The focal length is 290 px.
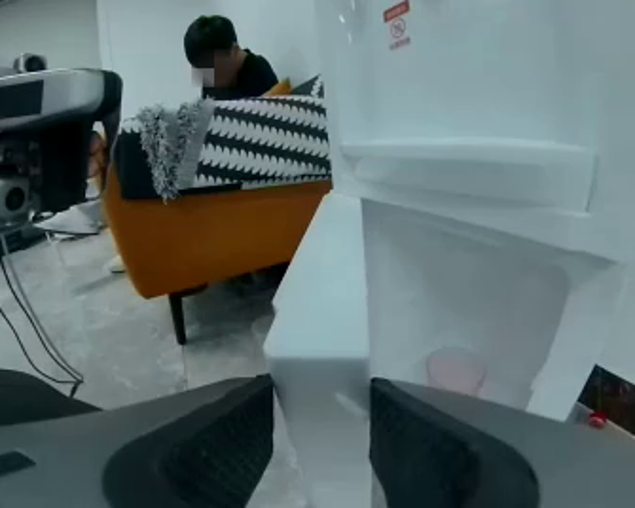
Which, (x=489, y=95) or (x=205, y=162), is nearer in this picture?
(x=489, y=95)

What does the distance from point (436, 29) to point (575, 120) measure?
0.133 meters

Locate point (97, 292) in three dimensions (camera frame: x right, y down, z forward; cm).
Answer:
(-88.8, 16.6, 99.8)

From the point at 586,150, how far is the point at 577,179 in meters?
0.016

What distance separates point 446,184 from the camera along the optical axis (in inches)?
7.16

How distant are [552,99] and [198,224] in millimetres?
643

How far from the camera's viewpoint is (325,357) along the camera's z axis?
9.8 cm

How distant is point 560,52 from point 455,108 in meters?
0.089

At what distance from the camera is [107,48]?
1.829 metres

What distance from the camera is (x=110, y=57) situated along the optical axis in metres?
1.875

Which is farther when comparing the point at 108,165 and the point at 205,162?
the point at 205,162

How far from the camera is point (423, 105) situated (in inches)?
8.78

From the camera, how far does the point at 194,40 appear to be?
79.7cm

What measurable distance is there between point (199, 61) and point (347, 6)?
888 millimetres

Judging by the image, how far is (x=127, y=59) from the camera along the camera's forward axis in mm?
1925

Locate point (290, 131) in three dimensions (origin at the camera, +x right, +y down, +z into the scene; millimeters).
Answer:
(-61, -275, 608)

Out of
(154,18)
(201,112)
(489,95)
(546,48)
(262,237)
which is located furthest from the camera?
(154,18)

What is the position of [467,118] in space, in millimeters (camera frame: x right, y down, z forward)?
(116, -104, 192)

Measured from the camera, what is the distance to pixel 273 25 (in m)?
1.041

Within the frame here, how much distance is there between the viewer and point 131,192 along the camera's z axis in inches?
20.44

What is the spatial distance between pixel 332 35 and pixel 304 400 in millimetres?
332

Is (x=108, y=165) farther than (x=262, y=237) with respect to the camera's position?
No

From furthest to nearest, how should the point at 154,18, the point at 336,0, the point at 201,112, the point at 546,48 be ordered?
the point at 154,18, the point at 201,112, the point at 336,0, the point at 546,48
